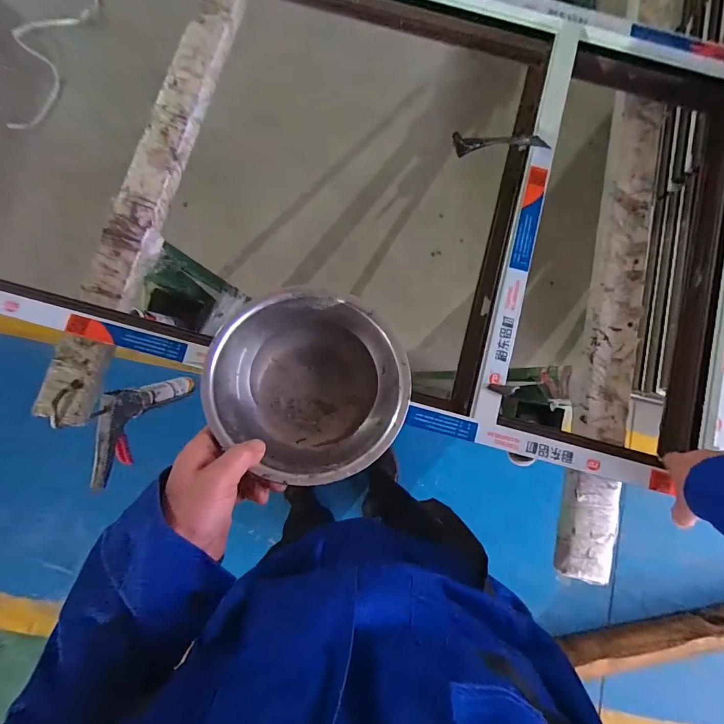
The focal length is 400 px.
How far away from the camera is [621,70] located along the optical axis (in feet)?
2.103

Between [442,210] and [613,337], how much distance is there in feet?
3.293

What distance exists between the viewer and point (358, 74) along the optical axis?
6.368 feet

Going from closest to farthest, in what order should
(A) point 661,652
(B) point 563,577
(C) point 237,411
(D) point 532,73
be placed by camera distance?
(C) point 237,411, (B) point 563,577, (D) point 532,73, (A) point 661,652

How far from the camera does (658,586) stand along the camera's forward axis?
1270 mm

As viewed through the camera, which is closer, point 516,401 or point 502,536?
point 516,401

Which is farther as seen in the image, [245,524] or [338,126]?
[338,126]

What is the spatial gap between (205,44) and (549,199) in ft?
3.552

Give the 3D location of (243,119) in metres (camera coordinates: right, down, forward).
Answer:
(-0.531, -1.081, 1.766)

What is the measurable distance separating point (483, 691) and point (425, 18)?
2.789 ft

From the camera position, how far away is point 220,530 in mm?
325

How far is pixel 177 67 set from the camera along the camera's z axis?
0.634 meters

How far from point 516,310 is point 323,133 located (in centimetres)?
187.1

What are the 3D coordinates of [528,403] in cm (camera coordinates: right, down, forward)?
(32.8, 8.1, 78.0)

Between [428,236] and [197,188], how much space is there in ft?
3.222

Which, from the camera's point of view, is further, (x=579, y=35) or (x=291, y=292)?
(x=579, y=35)

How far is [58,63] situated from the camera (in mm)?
1612

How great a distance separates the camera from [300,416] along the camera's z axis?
443 millimetres

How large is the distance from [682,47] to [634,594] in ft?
4.807

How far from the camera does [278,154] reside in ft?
6.304

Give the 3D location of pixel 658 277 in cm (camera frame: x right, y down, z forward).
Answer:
(58.7, -16.6, 78.2)

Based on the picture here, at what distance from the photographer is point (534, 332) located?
4.545 ft

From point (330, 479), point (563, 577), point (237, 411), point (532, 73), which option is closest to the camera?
point (330, 479)
